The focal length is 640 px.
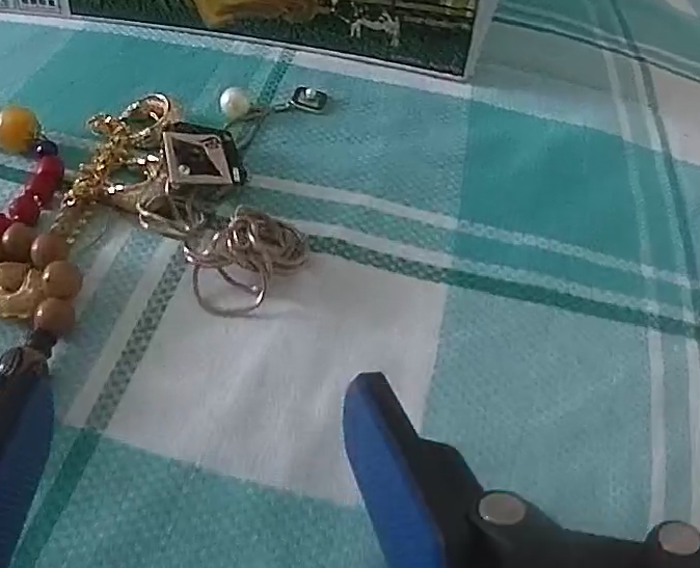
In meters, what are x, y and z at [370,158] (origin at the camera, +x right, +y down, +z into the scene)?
(0.008, -0.044, 0.225)

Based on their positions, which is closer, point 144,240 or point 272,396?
point 272,396

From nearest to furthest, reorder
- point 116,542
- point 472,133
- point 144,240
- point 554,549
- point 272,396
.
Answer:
point 554,549
point 116,542
point 272,396
point 144,240
point 472,133

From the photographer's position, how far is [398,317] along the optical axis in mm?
186

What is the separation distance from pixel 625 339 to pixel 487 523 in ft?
0.438

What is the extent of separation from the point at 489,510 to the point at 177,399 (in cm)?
9.8

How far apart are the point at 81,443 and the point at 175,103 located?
0.126 meters

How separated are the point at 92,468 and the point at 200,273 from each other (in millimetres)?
66

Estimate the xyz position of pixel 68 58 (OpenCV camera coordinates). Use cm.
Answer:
(-11.7, -9.5, 23.8)

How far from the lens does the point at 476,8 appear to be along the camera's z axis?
0.239 meters

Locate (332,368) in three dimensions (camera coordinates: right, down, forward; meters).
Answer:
(-0.004, 0.023, 0.172)

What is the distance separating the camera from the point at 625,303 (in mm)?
203

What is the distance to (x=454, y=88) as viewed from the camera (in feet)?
0.853

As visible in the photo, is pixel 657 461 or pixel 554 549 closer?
pixel 554 549

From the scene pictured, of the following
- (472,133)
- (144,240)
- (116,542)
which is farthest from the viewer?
(472,133)

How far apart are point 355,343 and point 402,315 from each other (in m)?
0.018

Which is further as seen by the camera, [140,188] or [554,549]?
[140,188]

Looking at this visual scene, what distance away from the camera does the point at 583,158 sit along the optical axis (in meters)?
0.246

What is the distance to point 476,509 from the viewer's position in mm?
85

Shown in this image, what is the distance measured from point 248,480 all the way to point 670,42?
33.9 cm

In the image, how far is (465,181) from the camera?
0.741ft

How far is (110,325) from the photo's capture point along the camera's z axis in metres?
0.167

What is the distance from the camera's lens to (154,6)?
9.84 inches
